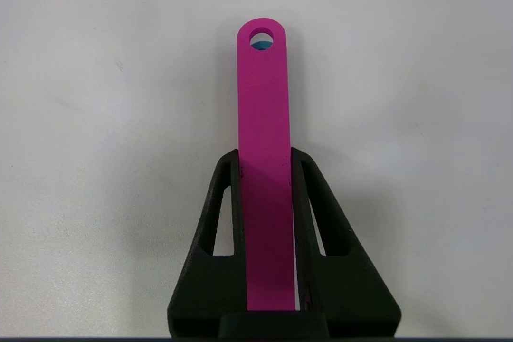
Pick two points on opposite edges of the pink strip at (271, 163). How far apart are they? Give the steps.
Physical size ≈ 1.9 cm
Edges: (239, 165), (291, 163)
Apparent size = sqrt((291 - 239)^2 + (165 - 163)^2) = 52 px
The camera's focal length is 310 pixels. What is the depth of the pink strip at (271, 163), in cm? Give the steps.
Distance = focal length * physical size / apparent size = 310 * 1.9 / 52 = 11.3 cm
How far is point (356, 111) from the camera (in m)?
0.14
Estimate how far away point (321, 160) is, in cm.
13.1
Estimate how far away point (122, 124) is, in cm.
12.6
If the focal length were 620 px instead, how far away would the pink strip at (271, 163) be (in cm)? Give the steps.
Distance = focal length * physical size / apparent size = 620 * 1.9 / 52 = 22.7 cm
